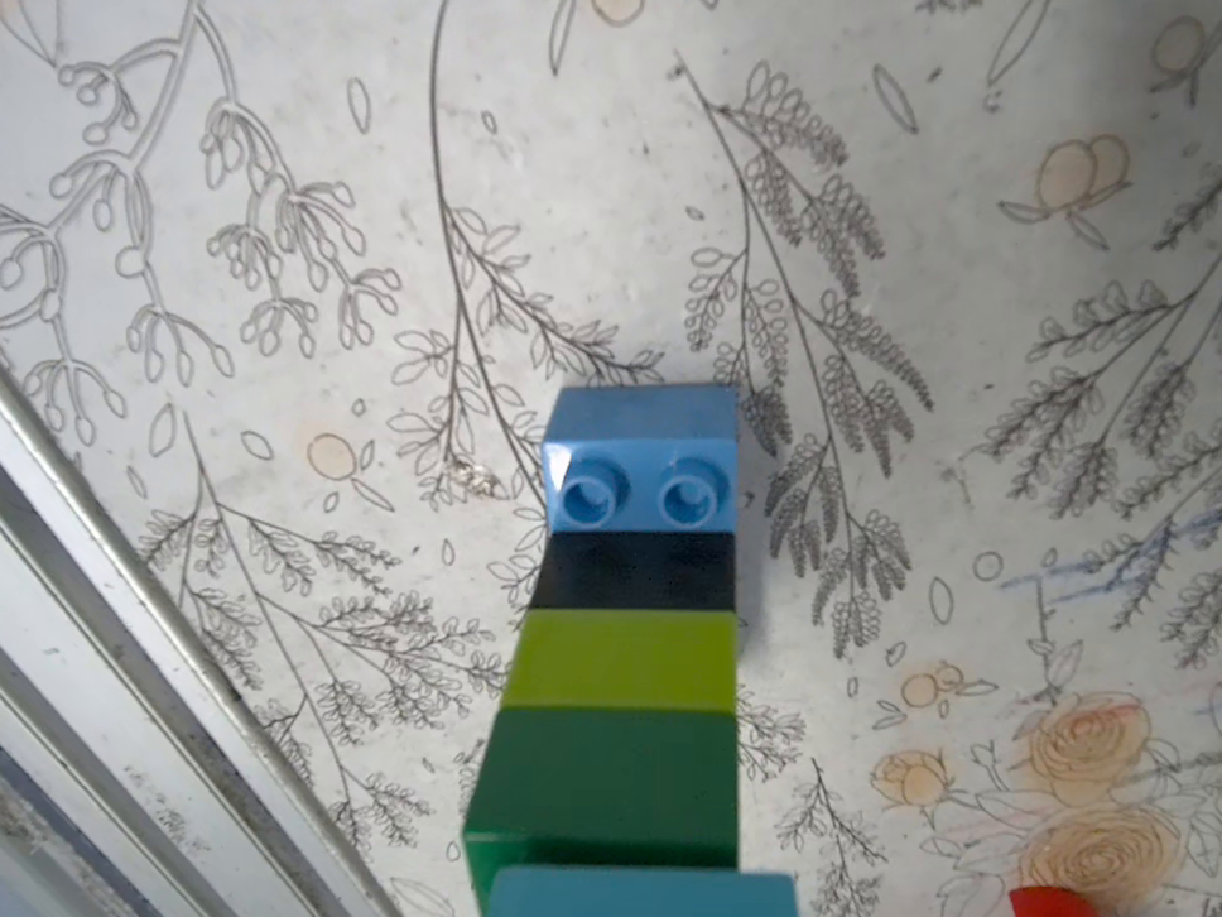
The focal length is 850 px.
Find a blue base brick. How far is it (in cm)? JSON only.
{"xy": [643, 471], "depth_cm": 13.4}
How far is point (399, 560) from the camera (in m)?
0.172
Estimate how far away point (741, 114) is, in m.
0.129
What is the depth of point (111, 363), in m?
0.152
